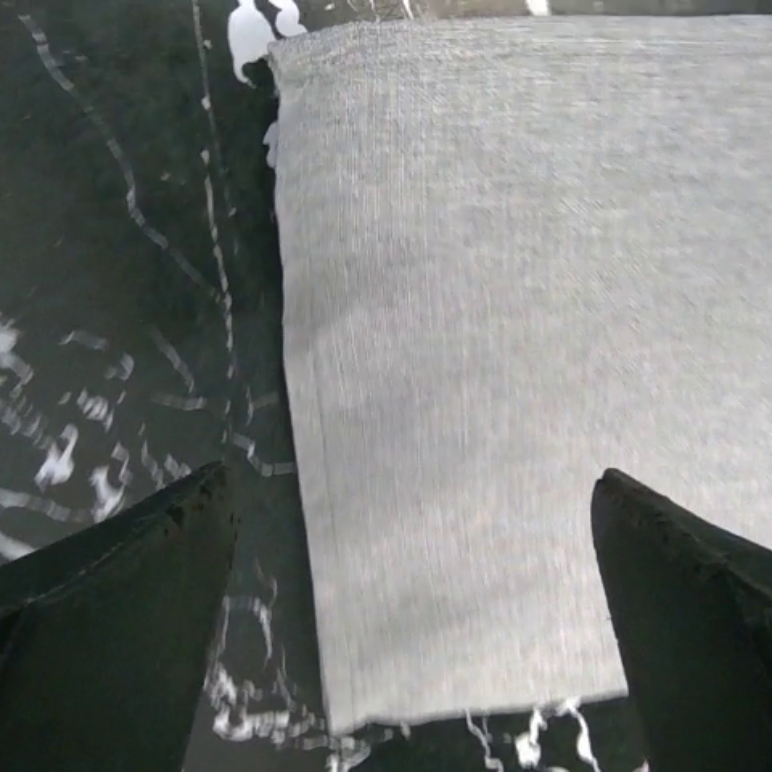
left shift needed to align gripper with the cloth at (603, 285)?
No
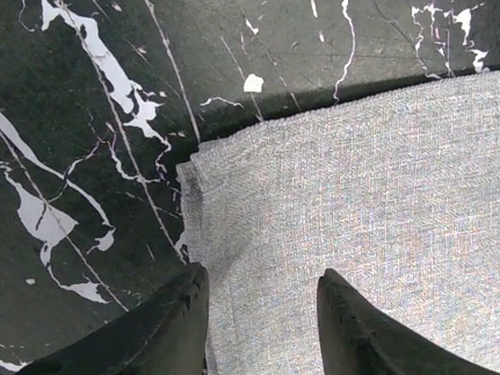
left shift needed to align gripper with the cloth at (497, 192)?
No
